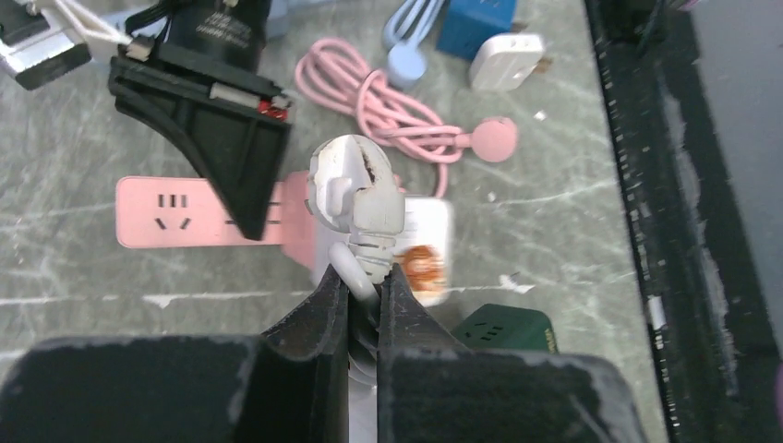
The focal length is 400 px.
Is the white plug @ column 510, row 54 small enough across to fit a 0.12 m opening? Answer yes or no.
yes
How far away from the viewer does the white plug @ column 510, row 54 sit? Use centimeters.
35.0 cm
